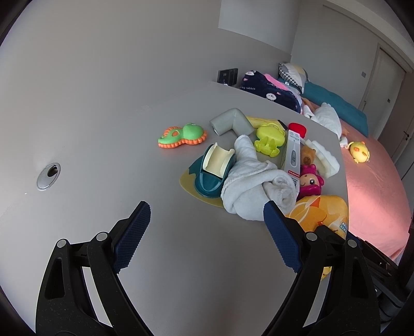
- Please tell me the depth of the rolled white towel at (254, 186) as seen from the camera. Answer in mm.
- approximately 155 millimeters
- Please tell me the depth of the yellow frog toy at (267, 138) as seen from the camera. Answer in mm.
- approximately 267 millimeters
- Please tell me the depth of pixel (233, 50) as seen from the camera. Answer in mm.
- approximately 562 millimeters
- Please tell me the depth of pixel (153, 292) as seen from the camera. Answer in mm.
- approximately 108 millimeters
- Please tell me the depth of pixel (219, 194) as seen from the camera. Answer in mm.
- approximately 196 millimeters
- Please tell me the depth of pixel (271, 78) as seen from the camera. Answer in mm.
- approximately 673 millimeters
